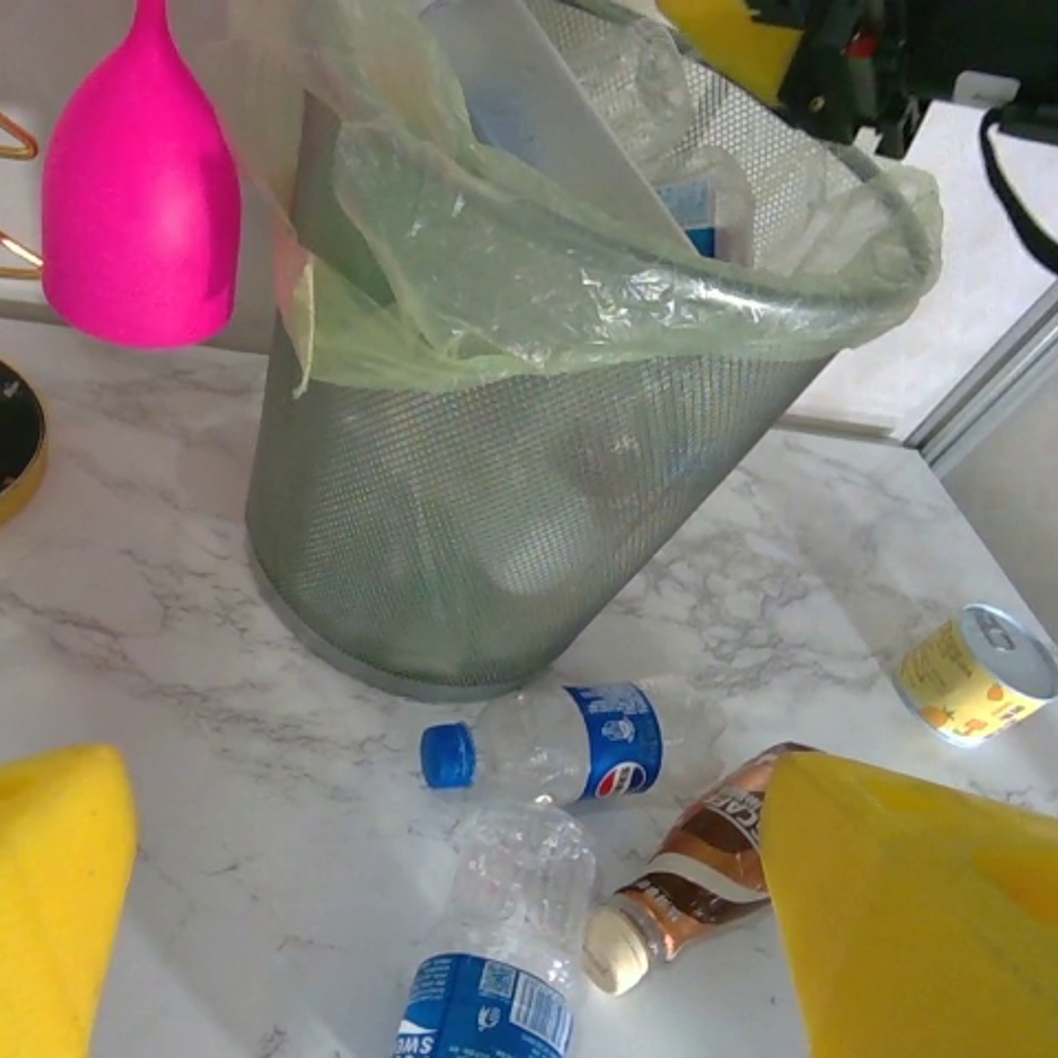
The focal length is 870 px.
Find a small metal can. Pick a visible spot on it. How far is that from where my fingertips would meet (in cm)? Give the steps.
Where the fingertips would meet: at (448, 794), depth ≈ 9.5 cm
Small metal can: at (977, 668), depth ≈ 54.2 cm
Ahead = object depth − fingertip depth = 54.2 − 9.5 = 44.7 cm
Right of the fingertips ≈ 34.0 cm
Down from the fingertips ≈ 6.1 cm
Total distance = √(ahead² + right² + down²) = √(44.7² + 34.0² + 6.1²) = 56.5 cm
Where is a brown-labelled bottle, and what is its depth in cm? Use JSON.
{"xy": [699, 871], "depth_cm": 39.8}
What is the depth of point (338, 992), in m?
0.356
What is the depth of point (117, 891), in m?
0.093
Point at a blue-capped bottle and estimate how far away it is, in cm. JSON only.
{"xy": [554, 739], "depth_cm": 41.4}
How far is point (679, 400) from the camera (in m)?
0.298
